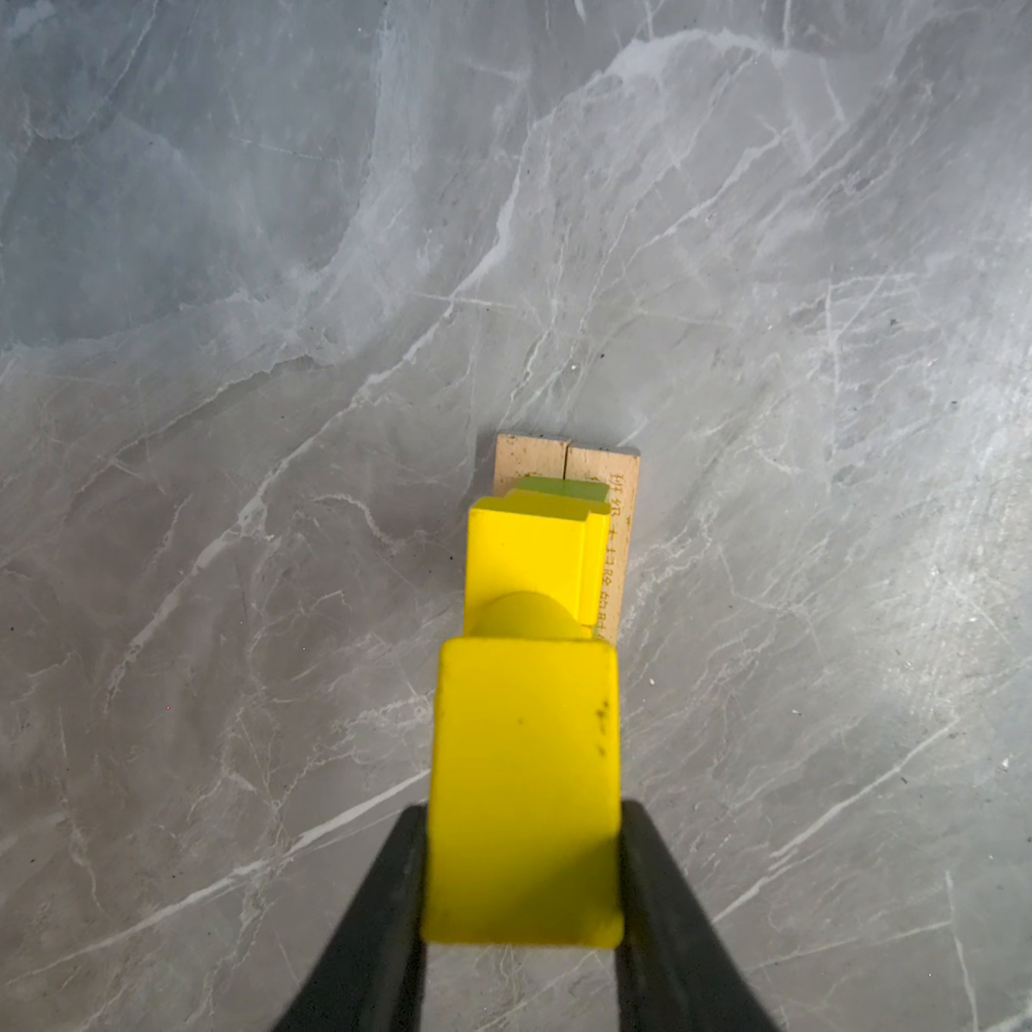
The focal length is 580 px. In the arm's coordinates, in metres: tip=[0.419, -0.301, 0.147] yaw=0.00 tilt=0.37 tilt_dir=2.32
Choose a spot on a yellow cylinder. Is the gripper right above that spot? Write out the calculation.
Yellow cylinder: at (527, 616)
Going straight down, the gripper lands at: (518, 841)
Offset right in the picture ~ -0.008 m
Offset up in the picture ~ 0.021 m
Picture right, in the arm's axes = (cos(yaw), sin(yaw)) = (cos(0.00), sin(0.00)) = (1.000, 0.000)
Picture up, in the arm's axes = (-sin(yaw), cos(yaw)) = (0.000, 1.000)
Move = offset right * picture right + offset up * picture up = -0.008 * (1.000, 0.000) + 0.021 * (0.000, 1.000) = (-0.008, 0.021) m
New position = tip + move = (0.419, -0.301) + (-0.008, 0.021) = (0.411, -0.280) m
Length of the move = sqrt((-0.008)**2 + 0.021**2) = 0.022 m
Lined up (within 0.02 m)? 0.022 >= 0.02, so no
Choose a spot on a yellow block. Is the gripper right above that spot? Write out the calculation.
Yellow block: at (527, 785)
Going straight down, the gripper lands at: (518, 841)
Offset right in the picture ~ 0.003 m
Offset up in the picture ~ 0.014 m
Picture right, in the arm's axes = (cos(yaw), sin(yaw)) = (cos(0.00), sin(0.00)) = (1.000, 0.000)
Picture up, in the arm's axes = (-sin(yaw), cos(yaw)) = (0.000, 1.000)
Move = offset right * picture right + offset up * picture up = 0.003 * (1.000, 0.000) + 0.014 * (0.000, 1.000) = (0.003, 0.014) m
New position = tip + move = (0.419, -0.301) + (0.003, 0.014) = (0.422, -0.287) m
Length of the move = sqrt(0.003**2 + 0.014**2) = 0.014 m
Lined up (within 0.02 m)? 0.014 < 0.02, so yes
